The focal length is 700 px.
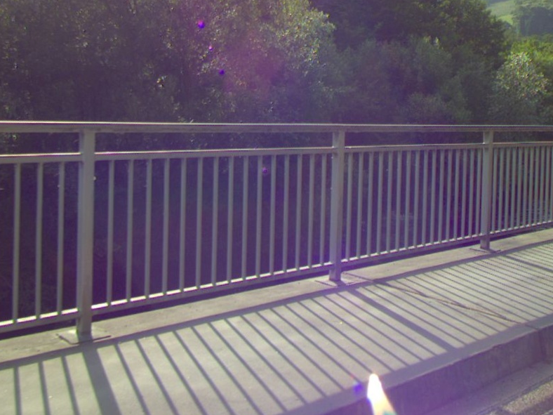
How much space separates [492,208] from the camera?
7.15m

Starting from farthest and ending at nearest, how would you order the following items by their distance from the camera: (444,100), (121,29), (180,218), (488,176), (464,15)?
(464,15) → (444,100) → (180,218) → (121,29) → (488,176)

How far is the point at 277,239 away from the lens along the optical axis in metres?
32.8

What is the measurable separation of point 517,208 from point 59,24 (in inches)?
713

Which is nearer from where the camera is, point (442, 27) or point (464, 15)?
point (442, 27)

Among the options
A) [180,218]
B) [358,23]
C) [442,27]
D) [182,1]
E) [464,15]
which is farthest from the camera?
[464,15]

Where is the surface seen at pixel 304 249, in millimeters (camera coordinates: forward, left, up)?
(29276, -1164, -1630)

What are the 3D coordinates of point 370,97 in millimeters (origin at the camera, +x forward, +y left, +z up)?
(36797, -4938, 5598)

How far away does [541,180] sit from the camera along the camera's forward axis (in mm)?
7807

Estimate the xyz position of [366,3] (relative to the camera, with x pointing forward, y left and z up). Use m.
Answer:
(46.29, -6.14, 13.22)

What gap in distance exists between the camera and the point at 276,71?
2979cm

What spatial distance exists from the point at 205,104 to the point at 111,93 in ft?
12.0

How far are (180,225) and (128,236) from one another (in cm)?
218

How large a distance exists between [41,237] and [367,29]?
27.4 meters

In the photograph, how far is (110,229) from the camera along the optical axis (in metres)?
26.1

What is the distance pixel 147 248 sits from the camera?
27.9 m

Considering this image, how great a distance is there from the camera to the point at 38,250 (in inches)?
893

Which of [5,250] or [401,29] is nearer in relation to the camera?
[5,250]

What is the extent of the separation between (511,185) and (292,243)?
22.2 metres

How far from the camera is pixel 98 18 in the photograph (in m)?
25.7

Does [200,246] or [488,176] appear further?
[200,246]

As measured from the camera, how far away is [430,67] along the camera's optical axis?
38.2 metres

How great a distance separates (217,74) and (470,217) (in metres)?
19.8
